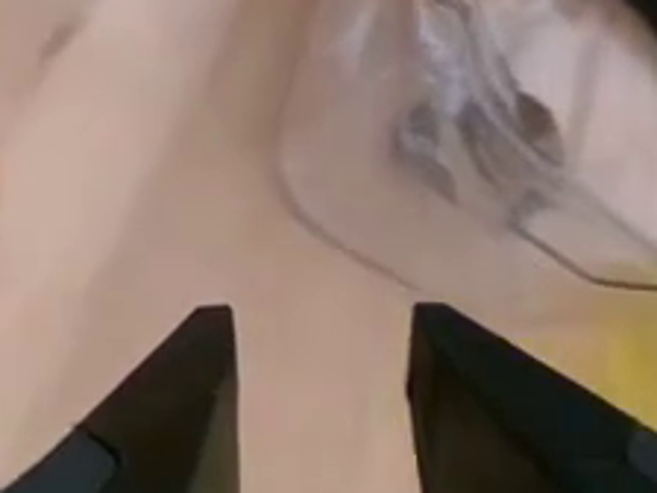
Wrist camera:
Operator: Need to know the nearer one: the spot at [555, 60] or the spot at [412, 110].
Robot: the spot at [412, 110]
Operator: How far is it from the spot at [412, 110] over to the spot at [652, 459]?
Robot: 0.358 m
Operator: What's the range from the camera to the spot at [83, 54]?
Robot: 0.313 m
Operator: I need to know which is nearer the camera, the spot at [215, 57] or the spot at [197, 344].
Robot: the spot at [197, 344]
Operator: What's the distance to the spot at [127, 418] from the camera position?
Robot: 0.075 m
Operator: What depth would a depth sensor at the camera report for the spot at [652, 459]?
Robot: 0.073 m
